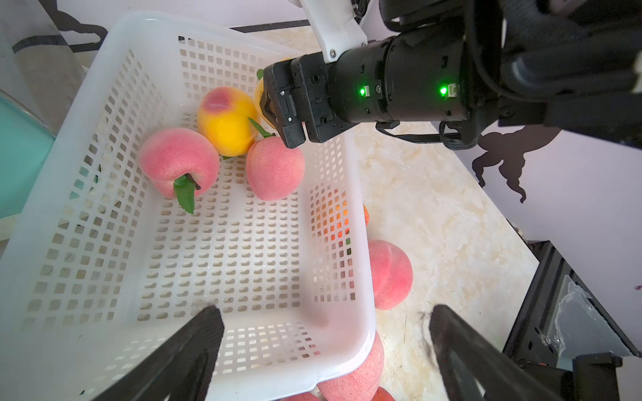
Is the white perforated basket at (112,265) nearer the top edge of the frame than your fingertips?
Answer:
yes
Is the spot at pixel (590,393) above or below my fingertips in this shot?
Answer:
below
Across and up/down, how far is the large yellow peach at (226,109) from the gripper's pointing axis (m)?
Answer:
left: 0.115, then up: 0.050
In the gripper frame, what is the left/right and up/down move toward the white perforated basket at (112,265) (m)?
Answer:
left: 0.196, then down: 0.063
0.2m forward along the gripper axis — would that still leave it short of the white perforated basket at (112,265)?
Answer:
no
